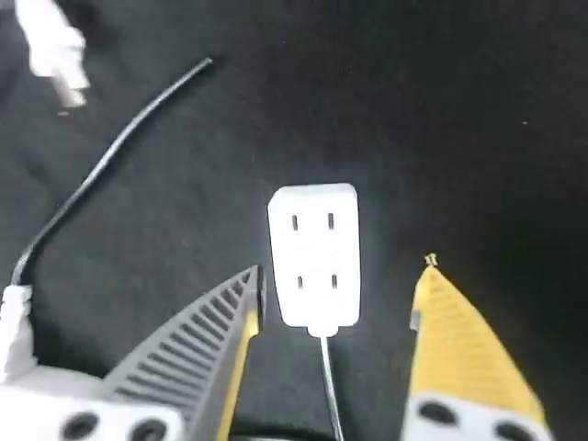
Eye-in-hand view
Depth to the white outlet @ <312, 230>, please. Round it.
14 cm
Estimate depth: the spot at pixel <197, 356>. Round it.
9 cm
camera distance: the spot at pixel <297, 73> less than the spot at pixel <455, 380>? (Y/N)
N
